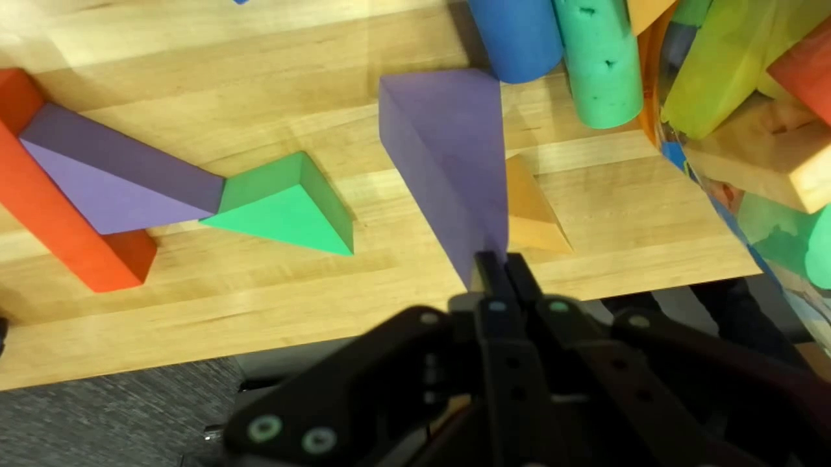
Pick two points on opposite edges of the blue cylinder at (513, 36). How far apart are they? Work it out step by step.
True size ≈ 3.8 cm
Edges: (483, 44), (558, 26)
Size in pixels = √((558 − 483)² + (44 − 26)²) = 77 px
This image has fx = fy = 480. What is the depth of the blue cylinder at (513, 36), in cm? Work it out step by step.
Distance from the camera = focal length × true size ÷ size in pixels = 480 × 3.8 ÷ 77 = 23.7 cm
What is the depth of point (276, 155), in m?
0.311
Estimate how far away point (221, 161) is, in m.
0.310
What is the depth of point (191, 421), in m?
2.616
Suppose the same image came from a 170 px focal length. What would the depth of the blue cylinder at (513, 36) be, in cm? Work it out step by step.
Distance from the camera = focal length × true size ÷ size in pixels = 170 × 3.8 ÷ 77 = 8.4 cm
